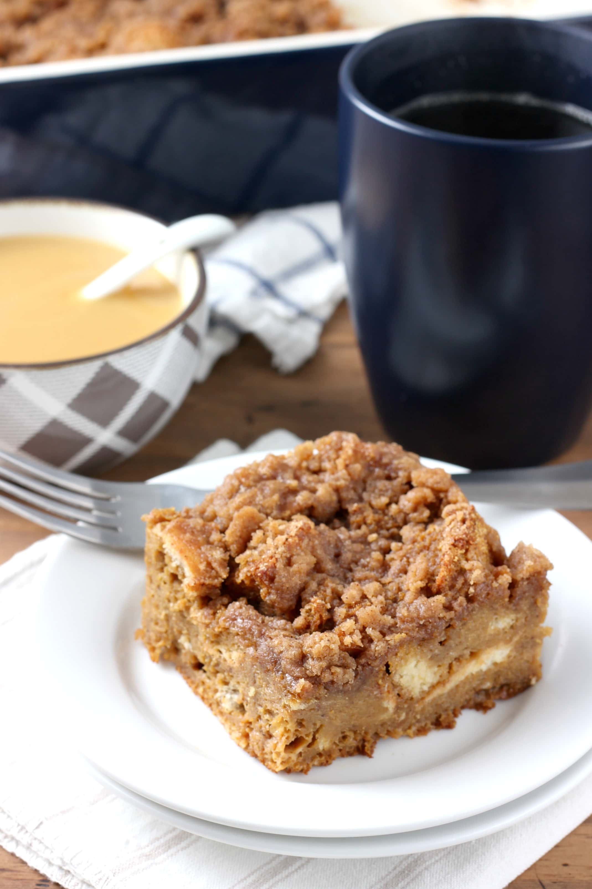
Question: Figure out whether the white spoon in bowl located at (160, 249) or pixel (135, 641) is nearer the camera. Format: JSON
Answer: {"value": "pixel (135, 641)"}

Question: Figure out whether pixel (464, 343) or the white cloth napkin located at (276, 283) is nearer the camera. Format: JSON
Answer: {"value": "pixel (464, 343)"}

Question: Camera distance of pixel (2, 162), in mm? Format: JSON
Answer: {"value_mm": 603}

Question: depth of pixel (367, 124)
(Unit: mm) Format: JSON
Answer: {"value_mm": 481}

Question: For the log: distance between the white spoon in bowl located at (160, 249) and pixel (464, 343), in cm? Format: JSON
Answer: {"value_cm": 11.7}

